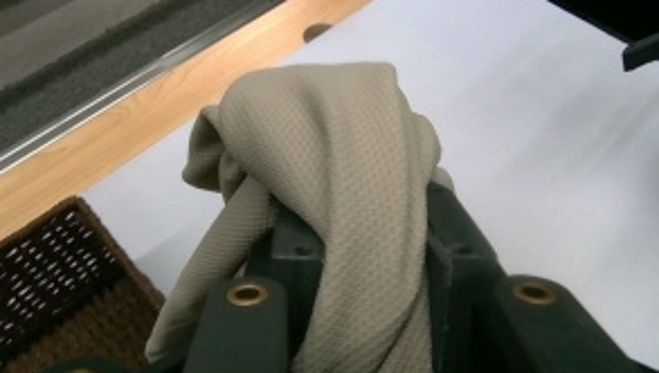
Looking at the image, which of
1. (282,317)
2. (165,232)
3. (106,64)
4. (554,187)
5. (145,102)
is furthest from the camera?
(106,64)

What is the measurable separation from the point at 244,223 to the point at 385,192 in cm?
3.3

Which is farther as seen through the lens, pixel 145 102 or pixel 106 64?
pixel 106 64

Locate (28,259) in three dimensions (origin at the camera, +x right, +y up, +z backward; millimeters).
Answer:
(-221, -54, -348)

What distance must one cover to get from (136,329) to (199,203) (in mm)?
133

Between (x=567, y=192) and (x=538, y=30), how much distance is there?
9.54 inches

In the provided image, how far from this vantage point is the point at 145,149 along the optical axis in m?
0.536

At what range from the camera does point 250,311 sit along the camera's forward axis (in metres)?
0.068

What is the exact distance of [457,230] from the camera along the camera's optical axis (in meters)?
0.084

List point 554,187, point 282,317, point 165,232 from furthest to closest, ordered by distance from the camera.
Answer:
point 554,187 > point 165,232 > point 282,317

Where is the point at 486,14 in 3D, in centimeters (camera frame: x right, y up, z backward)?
(20.5, 22.5, -64.3)

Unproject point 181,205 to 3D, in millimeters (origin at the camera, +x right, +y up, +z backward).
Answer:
(-148, -19, -481)

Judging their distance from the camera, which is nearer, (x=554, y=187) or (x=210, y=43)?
(x=554, y=187)

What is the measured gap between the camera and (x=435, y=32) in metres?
0.622

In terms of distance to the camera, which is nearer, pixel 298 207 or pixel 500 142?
pixel 298 207

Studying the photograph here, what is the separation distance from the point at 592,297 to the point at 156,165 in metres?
0.440

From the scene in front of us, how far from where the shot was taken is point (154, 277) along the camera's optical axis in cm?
44.0

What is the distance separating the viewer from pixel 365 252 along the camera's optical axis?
80mm

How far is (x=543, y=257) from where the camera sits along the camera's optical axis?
464 mm

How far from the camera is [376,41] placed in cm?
61.1

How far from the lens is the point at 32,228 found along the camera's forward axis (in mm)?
332

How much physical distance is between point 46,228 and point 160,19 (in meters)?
1.333

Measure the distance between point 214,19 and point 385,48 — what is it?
3.510 ft
